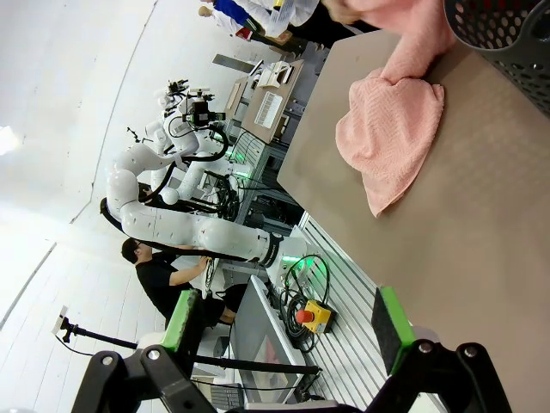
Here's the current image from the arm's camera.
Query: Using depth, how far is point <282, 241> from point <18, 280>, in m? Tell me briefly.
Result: As the crow flies, point <282, 241> to point <18, 280> is 2.629 m.
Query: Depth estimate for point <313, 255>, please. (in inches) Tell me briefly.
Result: Point <313, 255> appears at a camera distance of 41.8 in.
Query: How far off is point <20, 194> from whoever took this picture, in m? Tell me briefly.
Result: Measured from the camera, point <20, 194> is 3.215 m away.
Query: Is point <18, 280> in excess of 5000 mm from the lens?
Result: Nope
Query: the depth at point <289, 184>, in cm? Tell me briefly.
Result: Looking through the camera, point <289, 184> is about 108.8 cm away.
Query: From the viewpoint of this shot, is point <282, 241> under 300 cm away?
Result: Yep
